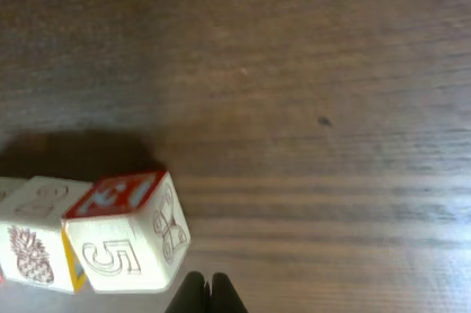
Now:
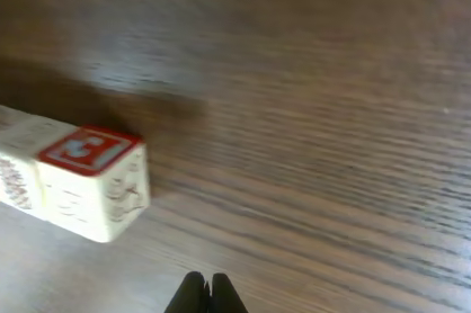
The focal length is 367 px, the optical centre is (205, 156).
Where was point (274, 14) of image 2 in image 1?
[101, 28]
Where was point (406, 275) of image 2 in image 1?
[281, 225]
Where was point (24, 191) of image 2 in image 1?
moved
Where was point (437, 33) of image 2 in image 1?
[219, 13]
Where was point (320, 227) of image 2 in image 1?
[201, 205]
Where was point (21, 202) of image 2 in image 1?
moved
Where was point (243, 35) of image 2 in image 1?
[84, 52]
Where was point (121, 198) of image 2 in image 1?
moved
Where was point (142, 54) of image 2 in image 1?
[8, 91]
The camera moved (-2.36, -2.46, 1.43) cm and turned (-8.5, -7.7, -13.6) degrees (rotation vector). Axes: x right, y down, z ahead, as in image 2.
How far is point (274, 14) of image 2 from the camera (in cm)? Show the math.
In image 1: (101, 28)
Lens distortion: small
With the camera's turn undone = (101, 28) rotated by (8.5, 7.7, 13.6) degrees = (188, -49)
Disparity in x = 188 − 274 = -86 px
Pixels from centre = 188 − 205 = -17 px
Depth = (focal length × move right − pixels from centre × move ahead) ÷ disparity = (367 × (-2.36) − (-17) × 1.43) ÷ (-86) = (-866.12 − (-24.31)) ÷ (-86) = -841.81 ÷ (-86) = 9.8 cm
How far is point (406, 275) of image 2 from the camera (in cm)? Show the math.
In image 1: (281, 225)
Lens distortion: small
With the camera's turn undone = (281, 225) rotated by (8.5, 7.7, 13.6) degrees = (319, 194)
Disparity in x = 319 − 406 = -87 px
Pixels from centre = 319 − 205 = 114 px
Depth = (focal length × move right − pixels from centre × move ahead) ÷ disparity = (367 × (-2.36) − 114 × 1.43) ÷ (-87) = (-866.12 − 163.02) ÷ (-87) = -1029.14 ÷ (-87) = 11.8 cm
